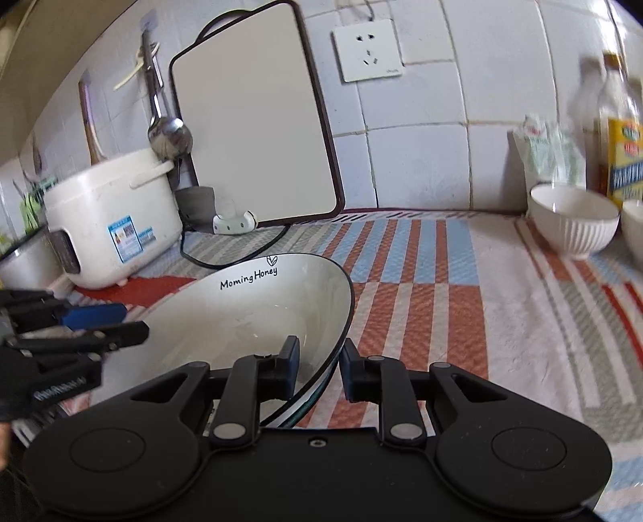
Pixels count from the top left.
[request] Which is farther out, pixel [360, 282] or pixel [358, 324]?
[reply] I think pixel [360, 282].
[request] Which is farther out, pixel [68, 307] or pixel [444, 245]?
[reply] I think pixel [444, 245].
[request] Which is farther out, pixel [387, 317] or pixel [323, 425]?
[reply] I think pixel [387, 317].
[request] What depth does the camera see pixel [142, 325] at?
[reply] Close to 19.3 centimeters.
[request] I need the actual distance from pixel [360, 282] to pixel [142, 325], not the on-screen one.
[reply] About 20.2 centimeters.
